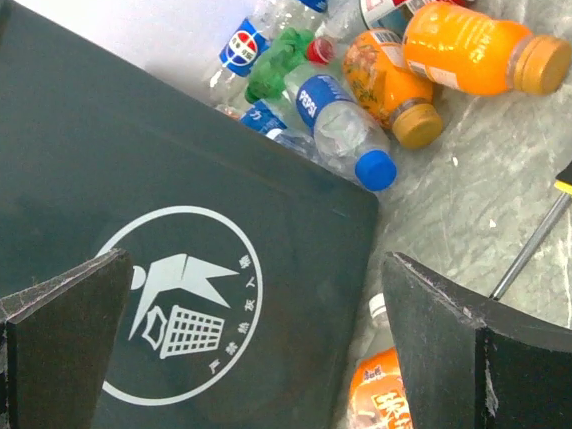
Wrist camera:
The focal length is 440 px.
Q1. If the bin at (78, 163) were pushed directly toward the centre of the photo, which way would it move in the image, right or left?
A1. right

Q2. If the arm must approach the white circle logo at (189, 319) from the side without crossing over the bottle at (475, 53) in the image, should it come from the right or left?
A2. left

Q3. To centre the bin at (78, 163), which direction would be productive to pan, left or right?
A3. left

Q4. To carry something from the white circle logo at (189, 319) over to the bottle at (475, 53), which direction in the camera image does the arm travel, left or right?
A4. right

